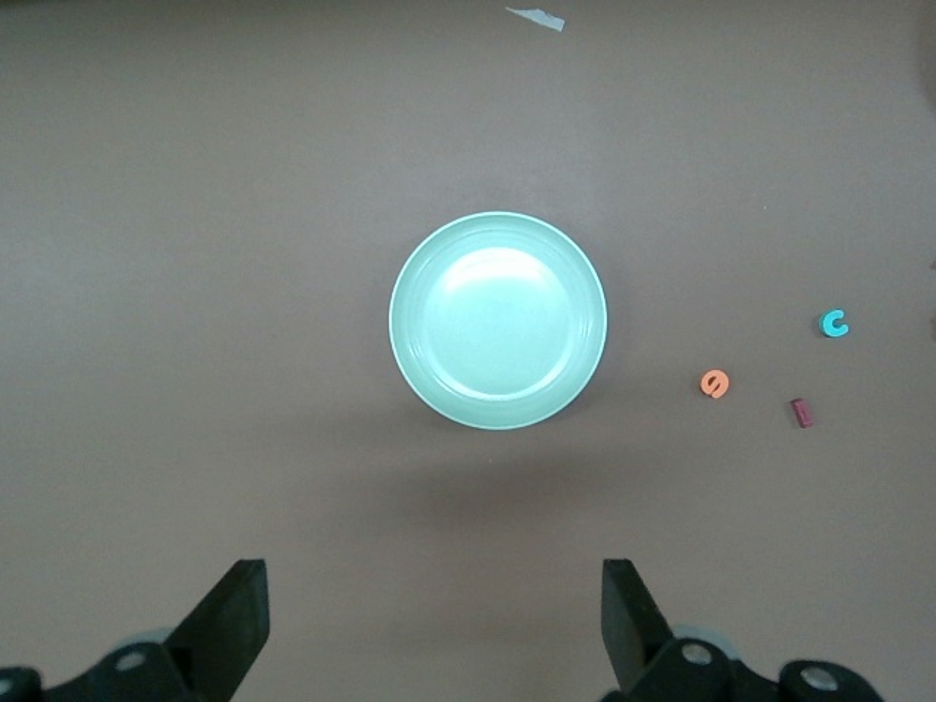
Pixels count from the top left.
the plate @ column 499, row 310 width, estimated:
19.6 centimeters
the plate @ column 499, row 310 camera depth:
53.2 centimeters
